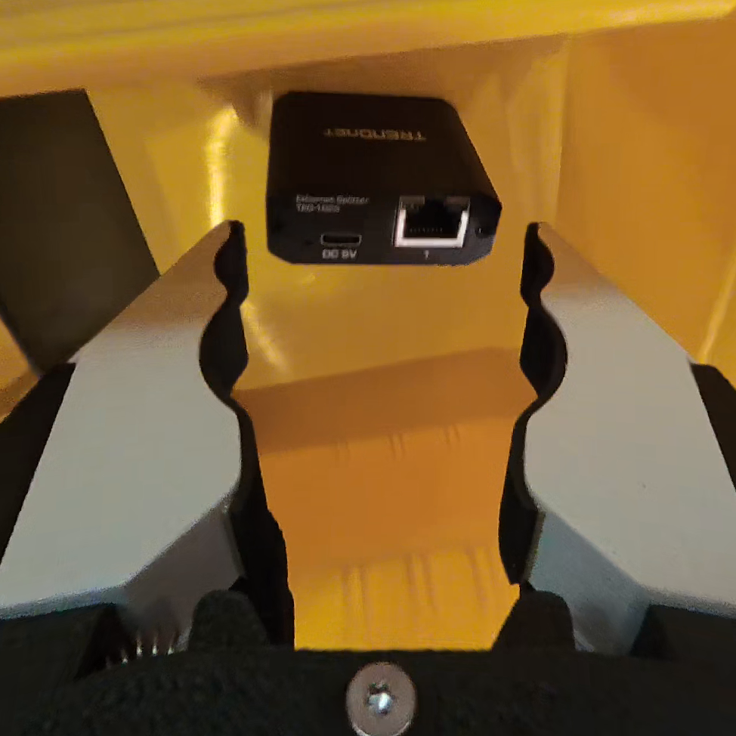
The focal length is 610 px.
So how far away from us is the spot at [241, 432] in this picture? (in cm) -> It's about 8.3 cm away.
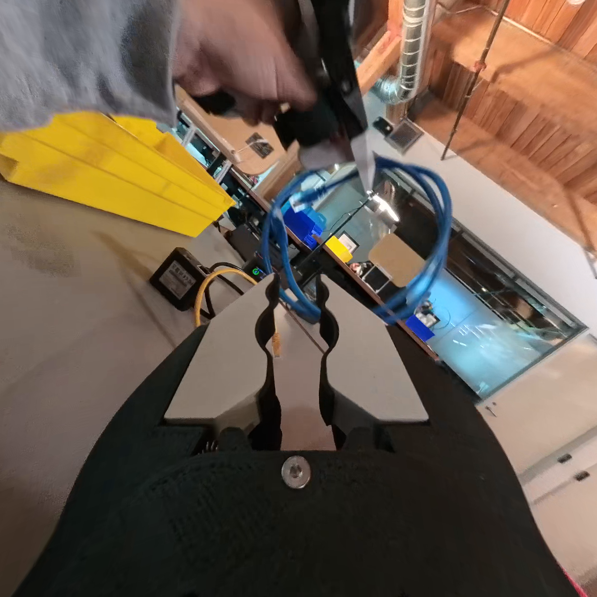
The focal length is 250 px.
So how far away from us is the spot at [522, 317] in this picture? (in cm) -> It's about 333.6 cm away.
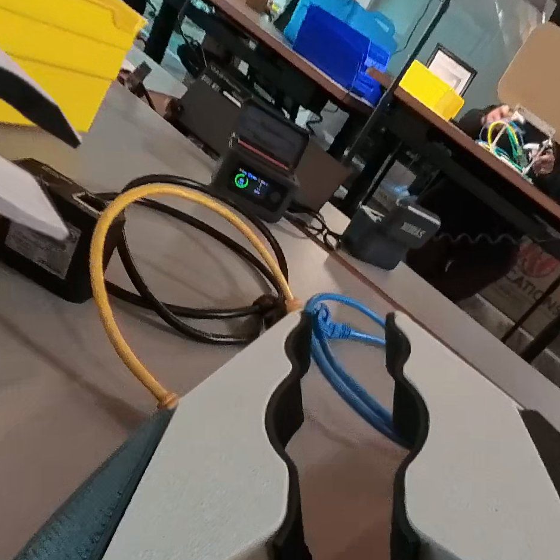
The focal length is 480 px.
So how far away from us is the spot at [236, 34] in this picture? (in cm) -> It's about 213.0 cm away.
